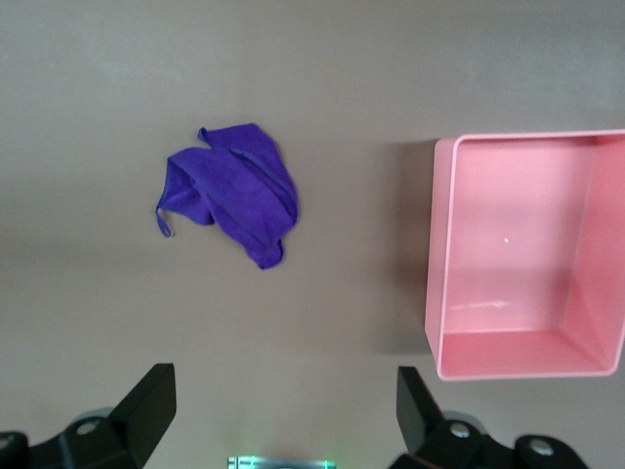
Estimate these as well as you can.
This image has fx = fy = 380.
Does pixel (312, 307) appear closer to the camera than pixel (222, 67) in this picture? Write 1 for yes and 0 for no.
0
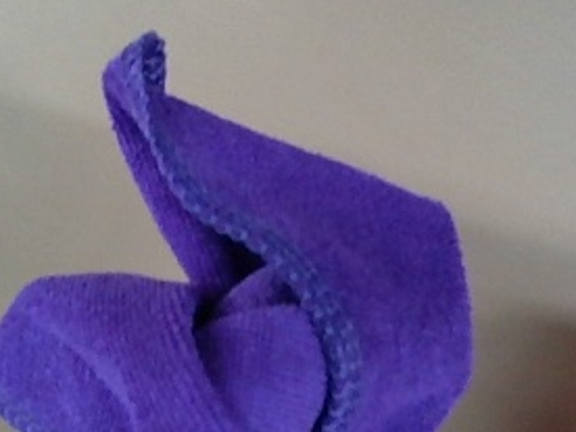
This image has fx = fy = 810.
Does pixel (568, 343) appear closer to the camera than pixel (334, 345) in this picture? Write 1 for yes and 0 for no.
0
